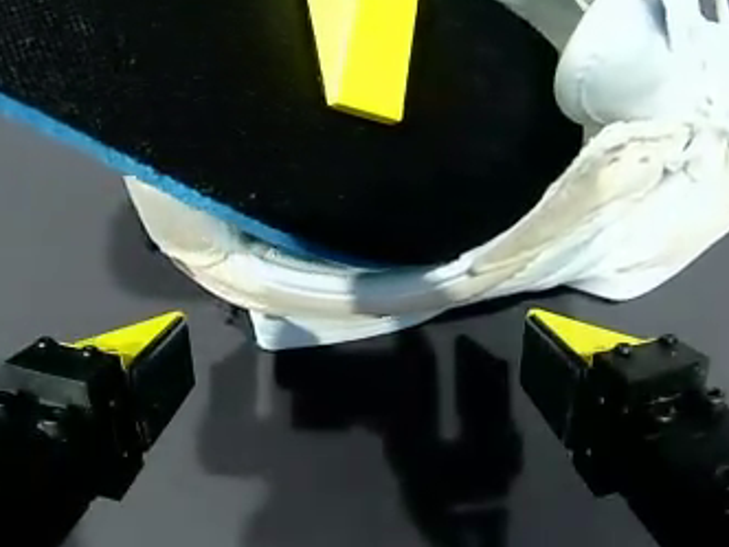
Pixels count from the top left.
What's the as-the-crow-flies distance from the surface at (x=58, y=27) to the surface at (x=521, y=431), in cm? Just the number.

20.6

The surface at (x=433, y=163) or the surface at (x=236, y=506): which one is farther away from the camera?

surface at (x=236, y=506)

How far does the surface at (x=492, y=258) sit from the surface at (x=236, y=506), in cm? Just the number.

16.7

